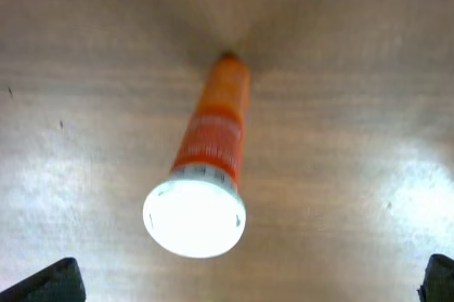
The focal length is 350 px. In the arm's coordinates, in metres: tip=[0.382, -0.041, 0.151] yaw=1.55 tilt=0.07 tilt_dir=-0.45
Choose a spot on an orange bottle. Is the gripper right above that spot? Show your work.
Orange bottle: at (194, 210)
Spot straight below the gripper: (263, 80)
Error right in the image ≈ -0.022 m
Error up in the image ≈ 0.000 m
Image right, in the arm's axes = (cos(yaw), sin(yaw)) = (cos(1.55), sin(1.55)) = (0.021, 1.000)
Image up, in the arm's axes = (-sin(yaw), cos(yaw)) = (-1.000, 0.021)
Move = error right × image right + error up × image up = -0.022 × (0.021, 1.000) + 0.000 × (-1.000, 0.021) = (0.000, -0.022) m
New position = tip + move = (0.382, -0.041) + (0.000, -0.022) = (0.382, -0.063) m
Length of the move = √(0.000² + (-0.022)²) = 0.022 m
Lined up (within 0.02 m)? 0.022 ≥ 0.02, so no
